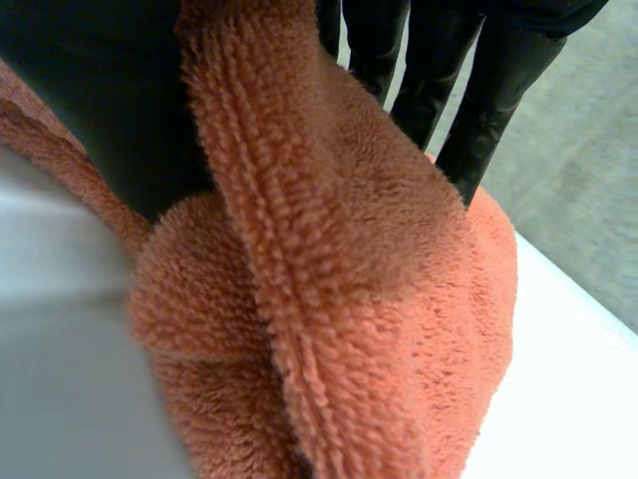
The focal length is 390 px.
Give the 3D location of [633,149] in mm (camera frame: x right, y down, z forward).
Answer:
(416, -114, 509)

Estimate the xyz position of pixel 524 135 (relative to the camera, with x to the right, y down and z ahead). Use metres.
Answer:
(0.316, -0.152, 0.588)

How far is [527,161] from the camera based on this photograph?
58.6 cm

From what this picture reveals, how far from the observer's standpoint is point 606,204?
52.6 centimetres

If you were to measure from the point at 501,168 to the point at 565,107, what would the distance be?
116mm

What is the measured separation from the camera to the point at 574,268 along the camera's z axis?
1.801 feet

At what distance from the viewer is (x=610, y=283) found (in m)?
0.524

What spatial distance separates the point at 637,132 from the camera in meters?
0.507

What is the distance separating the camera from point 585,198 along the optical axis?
0.541m

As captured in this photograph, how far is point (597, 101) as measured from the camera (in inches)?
20.94

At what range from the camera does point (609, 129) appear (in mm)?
524

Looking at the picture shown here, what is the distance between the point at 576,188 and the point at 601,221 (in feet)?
0.181

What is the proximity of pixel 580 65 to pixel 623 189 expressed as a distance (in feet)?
0.599

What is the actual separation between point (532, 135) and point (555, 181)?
77 mm
